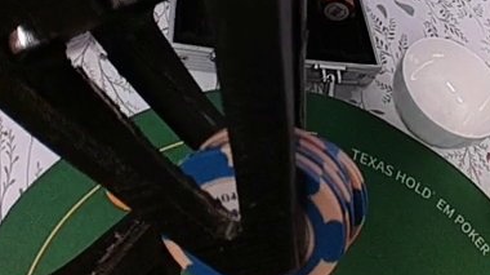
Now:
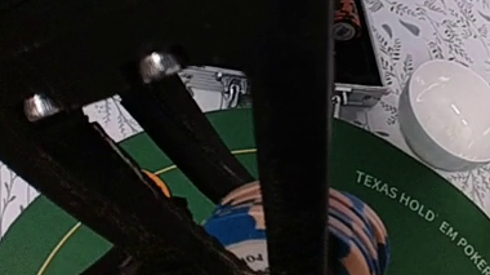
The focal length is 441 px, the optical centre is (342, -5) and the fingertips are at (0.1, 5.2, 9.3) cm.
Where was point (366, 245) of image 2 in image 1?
[339, 187]
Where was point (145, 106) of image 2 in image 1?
[129, 58]
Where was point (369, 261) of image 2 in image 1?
[341, 202]
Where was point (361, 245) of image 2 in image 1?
[332, 185]
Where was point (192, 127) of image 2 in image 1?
[175, 79]
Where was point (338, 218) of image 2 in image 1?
[308, 157]
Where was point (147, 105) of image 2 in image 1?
[131, 57]
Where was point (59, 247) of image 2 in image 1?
[58, 228]
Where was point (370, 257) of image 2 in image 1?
[343, 199]
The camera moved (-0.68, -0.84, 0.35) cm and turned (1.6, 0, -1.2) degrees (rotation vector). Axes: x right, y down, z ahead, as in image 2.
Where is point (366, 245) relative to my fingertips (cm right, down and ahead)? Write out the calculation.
Same point in image 1: (339, 187)
Lens distortion: too large to triangulate
Depth: about 7.8 cm
Right of the camera: about 0.5 cm
Down from the camera: about 5.0 cm
Offset = (right, down, depth) - fingertips = (0.5, 5.0, 7.8) - (0.1, 5.2, 9.3) = (0.4, -0.2, -1.5) cm
Would the fingertips close on that exact spot? yes
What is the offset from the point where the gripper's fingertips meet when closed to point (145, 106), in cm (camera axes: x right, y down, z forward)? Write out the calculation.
Same point in image 1: (129, 58)
Lens distortion: too large to triangulate
Depth: about 9.2 cm
Right of the camera: about -4.5 cm
Down from the camera: about 2.6 cm
Offset = (right, down, depth) - fingertips = (-4.5, 2.6, 9.2) - (0.1, 5.2, 9.3) = (-4.6, -2.6, -0.1) cm
Would the fingertips close on that exact spot? no
